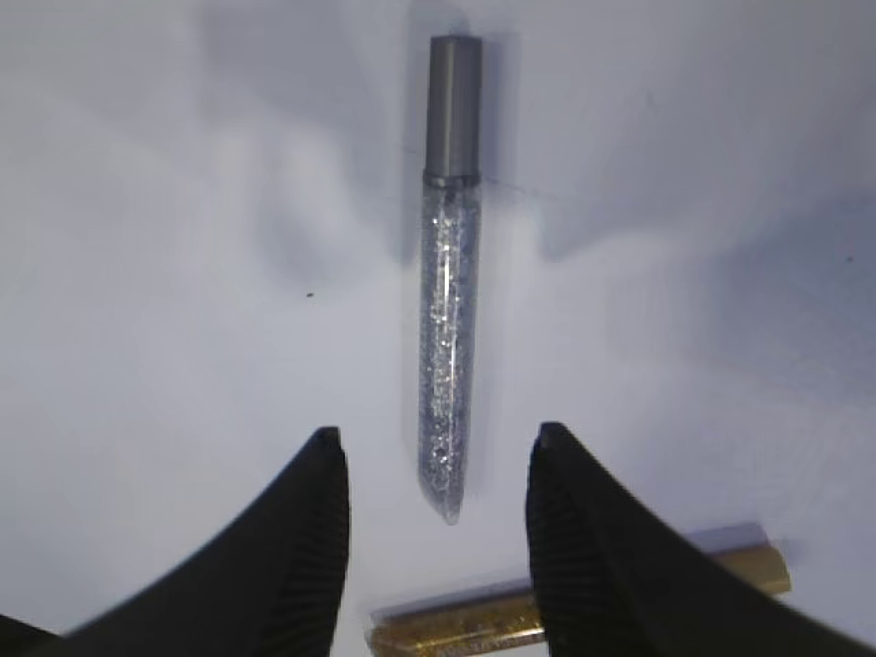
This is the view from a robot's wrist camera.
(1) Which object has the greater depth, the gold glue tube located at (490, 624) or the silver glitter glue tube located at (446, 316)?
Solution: The gold glue tube, I'd say.
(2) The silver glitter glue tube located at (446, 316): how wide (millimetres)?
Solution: Something like 14 millimetres.
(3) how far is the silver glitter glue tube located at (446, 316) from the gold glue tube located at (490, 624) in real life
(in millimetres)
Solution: Roughly 106 millimetres in a straight line.
